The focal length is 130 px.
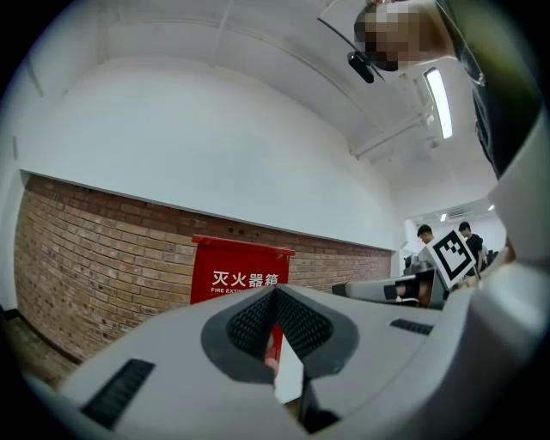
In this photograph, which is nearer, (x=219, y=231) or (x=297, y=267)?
(x=219, y=231)

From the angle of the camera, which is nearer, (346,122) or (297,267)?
(297,267)

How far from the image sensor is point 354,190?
1.524 meters

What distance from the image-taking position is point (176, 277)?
0.616 meters

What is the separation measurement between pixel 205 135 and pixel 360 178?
2.015 m

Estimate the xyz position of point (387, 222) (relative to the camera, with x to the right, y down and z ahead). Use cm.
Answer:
(219.4, 4.4, 208.6)

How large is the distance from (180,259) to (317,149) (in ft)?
5.128

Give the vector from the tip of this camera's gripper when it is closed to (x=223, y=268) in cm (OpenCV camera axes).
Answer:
(-16.7, 9.7, 26.1)

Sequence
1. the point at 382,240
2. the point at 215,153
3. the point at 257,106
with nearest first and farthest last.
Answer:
the point at 215,153, the point at 257,106, the point at 382,240

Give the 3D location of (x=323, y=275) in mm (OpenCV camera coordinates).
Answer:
(466, 539, 1157)

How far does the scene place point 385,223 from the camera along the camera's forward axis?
2011 mm

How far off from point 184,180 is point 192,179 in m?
0.044

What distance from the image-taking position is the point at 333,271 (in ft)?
4.072

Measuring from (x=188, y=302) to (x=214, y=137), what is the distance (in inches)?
41.96

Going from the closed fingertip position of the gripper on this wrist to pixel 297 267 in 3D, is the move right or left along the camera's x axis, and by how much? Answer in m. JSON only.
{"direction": "right", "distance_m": 0.177}

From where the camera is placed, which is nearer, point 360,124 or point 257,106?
point 257,106

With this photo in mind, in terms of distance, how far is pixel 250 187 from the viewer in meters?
0.820

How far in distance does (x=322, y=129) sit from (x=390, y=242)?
242.4cm

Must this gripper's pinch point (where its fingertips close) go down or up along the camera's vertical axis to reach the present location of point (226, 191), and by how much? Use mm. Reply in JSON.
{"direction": "up", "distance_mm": 225}

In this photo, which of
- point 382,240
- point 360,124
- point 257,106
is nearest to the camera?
point 257,106

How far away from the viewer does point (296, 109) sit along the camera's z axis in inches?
50.00

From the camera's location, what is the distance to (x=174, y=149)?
24.09 inches

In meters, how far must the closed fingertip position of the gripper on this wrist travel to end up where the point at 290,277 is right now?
0.961

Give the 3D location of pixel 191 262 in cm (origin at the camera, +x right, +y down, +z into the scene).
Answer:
(-50.2, 25.5, 67.5)

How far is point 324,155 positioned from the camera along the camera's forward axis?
1326mm

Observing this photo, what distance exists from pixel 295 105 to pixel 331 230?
5.101 ft

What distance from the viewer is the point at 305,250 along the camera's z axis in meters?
1.097
